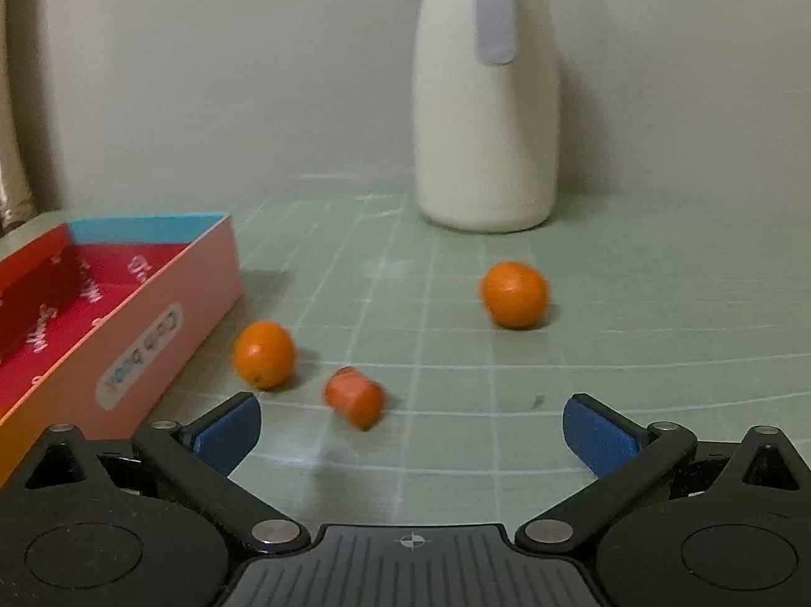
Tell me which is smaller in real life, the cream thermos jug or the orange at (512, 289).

The orange

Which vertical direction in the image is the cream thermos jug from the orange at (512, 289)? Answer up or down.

Up

